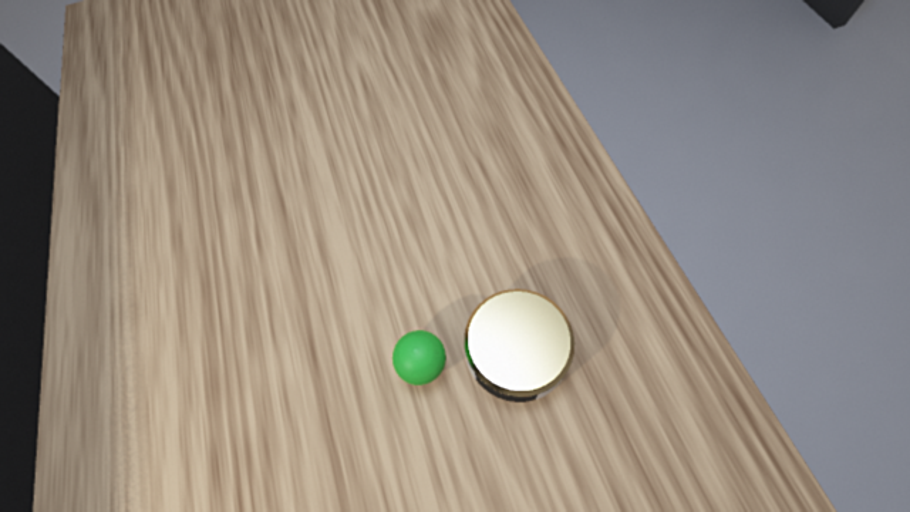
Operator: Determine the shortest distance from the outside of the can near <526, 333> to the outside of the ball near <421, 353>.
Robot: about 15mm
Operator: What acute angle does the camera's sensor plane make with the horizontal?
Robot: about 27°
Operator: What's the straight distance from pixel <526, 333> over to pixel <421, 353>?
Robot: about 82mm
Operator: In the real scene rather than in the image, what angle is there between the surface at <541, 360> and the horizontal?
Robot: about 0°
